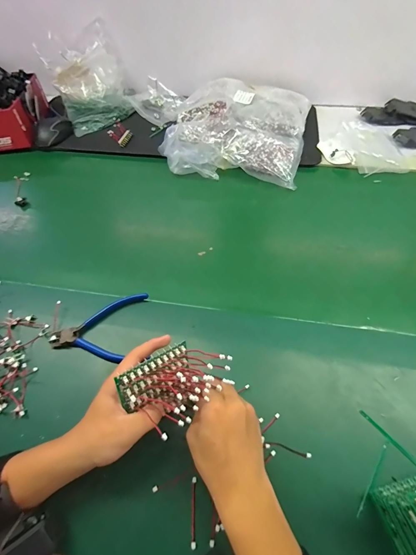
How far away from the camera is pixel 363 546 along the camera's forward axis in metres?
0.28

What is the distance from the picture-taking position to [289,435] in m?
0.34

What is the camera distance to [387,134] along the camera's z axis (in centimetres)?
69.9

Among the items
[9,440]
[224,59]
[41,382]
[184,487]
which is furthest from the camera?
[224,59]

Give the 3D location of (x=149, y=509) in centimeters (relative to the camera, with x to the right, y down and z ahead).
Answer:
(-6.2, 24.5, 30.6)

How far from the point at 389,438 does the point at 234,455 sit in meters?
0.19

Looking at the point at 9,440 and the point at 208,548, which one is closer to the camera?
the point at 208,548

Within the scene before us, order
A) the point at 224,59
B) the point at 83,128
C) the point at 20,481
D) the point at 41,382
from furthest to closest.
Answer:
the point at 224,59 > the point at 83,128 > the point at 41,382 > the point at 20,481

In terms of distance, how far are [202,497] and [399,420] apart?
246mm

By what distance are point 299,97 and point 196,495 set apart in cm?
85.1

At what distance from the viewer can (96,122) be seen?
0.77 metres

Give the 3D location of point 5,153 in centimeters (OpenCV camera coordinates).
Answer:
(-51.0, -31.2, 73.2)

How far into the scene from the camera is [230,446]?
0.27m

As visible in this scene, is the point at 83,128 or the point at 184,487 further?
the point at 83,128

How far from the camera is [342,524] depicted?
11.60 inches

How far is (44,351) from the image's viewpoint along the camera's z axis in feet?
1.35

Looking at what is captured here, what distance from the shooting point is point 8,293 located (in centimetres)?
46.9

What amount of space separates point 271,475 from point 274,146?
1.877ft

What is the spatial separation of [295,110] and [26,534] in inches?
32.67

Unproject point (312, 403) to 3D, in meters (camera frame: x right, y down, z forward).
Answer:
(0.128, 0.154, 0.356)

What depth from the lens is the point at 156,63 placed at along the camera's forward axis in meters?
0.86

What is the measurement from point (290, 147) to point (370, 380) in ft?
1.57
